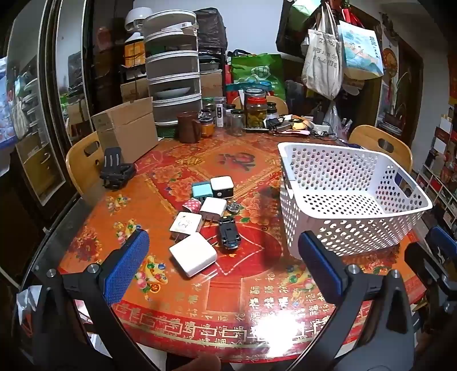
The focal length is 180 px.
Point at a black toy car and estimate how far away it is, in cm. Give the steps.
Pixel: (228, 233)
Opposite edges: (217, 234), (238, 232)
Span in the image = sqrt((238 - 217)^2 + (234 - 232)^2) = 21 px
True span: about 3.5 cm
Distance = focal length * true span / span in the image = 180 * 3.5 / 21 = 30.0 cm
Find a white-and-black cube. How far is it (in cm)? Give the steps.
Pixel: (222, 186)
Opposite edges: (211, 187), (233, 187)
Span in the image = 233 - 211 = 22 px
True span: about 4.9 cm
Distance = focal length * true span / span in the image = 180 * 4.9 / 22 = 40.1 cm
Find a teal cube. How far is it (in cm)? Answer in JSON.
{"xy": [200, 189], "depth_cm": 37.7}
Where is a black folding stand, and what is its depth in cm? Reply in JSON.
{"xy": [114, 168], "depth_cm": 42.8}
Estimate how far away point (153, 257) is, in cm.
26.8
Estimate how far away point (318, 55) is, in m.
0.68
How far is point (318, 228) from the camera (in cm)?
18.4
